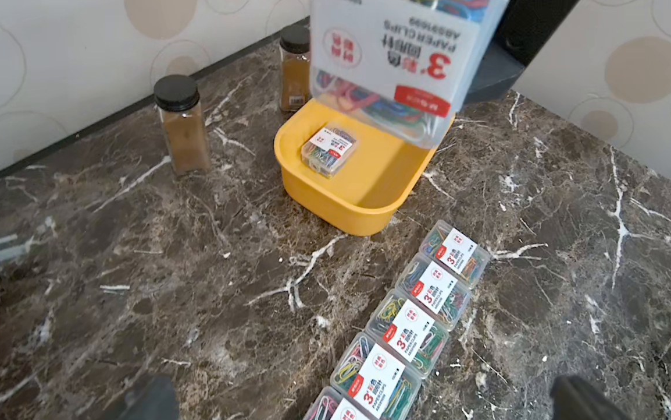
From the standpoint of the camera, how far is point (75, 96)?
50.5cm

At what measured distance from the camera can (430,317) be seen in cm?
39.1

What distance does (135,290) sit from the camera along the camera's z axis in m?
0.40

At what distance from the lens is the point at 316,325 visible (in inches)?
15.76

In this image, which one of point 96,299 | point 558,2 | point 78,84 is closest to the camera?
point 558,2

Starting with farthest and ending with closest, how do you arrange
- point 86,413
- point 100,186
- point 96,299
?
point 100,186
point 96,299
point 86,413

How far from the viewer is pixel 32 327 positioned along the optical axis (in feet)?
1.23

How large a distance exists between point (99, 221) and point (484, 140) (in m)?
0.51

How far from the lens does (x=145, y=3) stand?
0.51 meters

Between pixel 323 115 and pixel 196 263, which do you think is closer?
pixel 196 263

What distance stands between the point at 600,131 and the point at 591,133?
0.054 ft

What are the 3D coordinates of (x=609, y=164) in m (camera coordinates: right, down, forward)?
(0.435, -0.068, 0.586)

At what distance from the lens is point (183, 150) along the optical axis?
17.70 inches

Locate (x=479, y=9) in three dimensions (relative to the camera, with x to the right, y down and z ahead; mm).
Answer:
(35, -45, 87)

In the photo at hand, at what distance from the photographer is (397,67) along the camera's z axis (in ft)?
0.35

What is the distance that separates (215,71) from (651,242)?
2.177 ft

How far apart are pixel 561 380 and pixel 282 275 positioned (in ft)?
1.15

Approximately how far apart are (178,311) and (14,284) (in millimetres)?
150

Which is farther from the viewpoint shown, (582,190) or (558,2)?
(582,190)

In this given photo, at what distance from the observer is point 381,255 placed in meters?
0.45

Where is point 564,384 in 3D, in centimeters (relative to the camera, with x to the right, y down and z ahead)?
(5.3, 3.7, 9.1)

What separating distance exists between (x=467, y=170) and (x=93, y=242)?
457mm

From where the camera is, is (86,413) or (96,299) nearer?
(86,413)
